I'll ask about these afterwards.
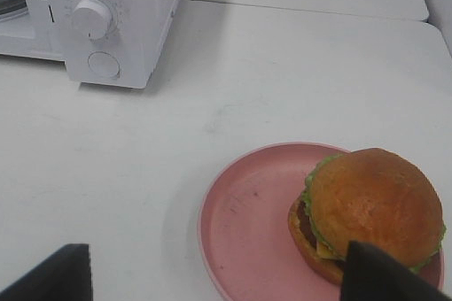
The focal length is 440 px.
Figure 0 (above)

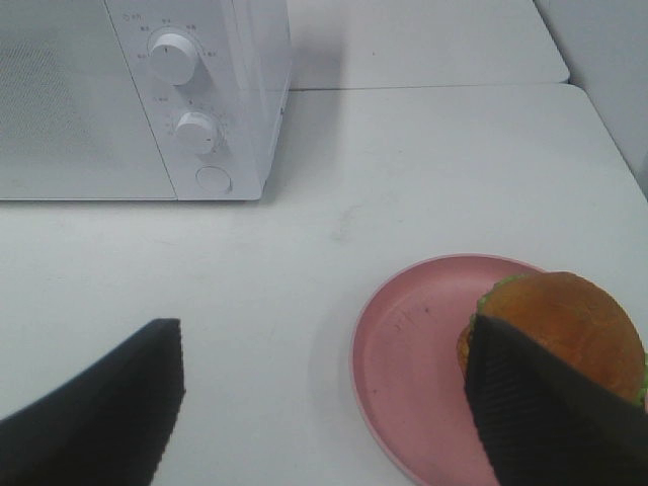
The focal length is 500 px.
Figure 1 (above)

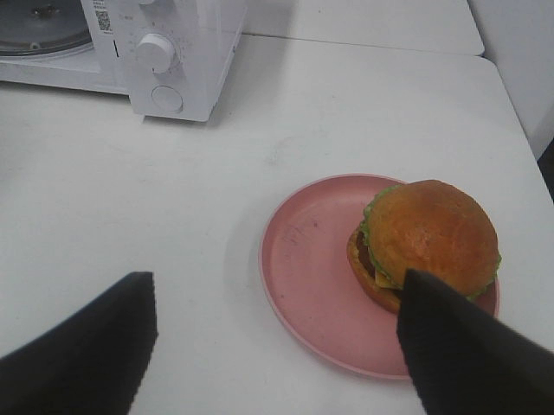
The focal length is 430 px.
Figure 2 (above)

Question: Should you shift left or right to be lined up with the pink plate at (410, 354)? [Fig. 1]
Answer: Right.

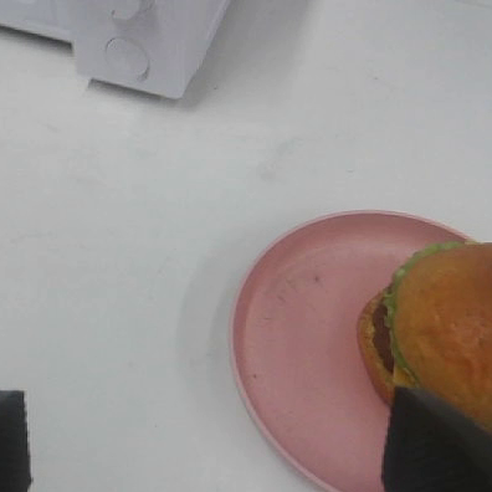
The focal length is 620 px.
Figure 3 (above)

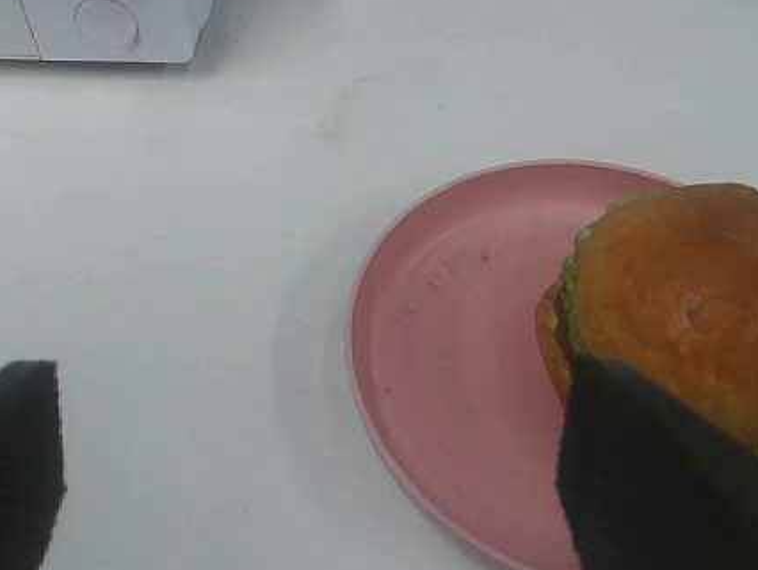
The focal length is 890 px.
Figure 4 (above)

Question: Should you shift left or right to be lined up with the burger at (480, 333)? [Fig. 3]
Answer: Right.

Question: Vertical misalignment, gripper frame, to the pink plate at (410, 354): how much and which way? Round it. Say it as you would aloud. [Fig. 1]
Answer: Eighteen centimetres down.

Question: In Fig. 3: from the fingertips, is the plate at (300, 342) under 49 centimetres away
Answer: Yep.

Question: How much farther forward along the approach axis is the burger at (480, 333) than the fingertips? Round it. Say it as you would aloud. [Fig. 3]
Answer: Eighteen centimetres.

